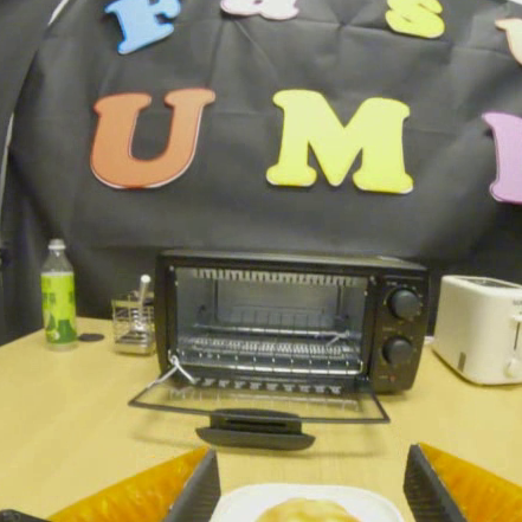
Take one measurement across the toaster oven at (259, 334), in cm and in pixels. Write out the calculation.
Physical size ≈ 32.9 cm
Endpoints: (155, 330), (422, 342)
Apparent size = √((422 − 155)² + (342 − 330)²) = 267 px
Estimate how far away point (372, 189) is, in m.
0.857
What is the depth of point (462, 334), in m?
0.577
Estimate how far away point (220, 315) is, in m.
0.647
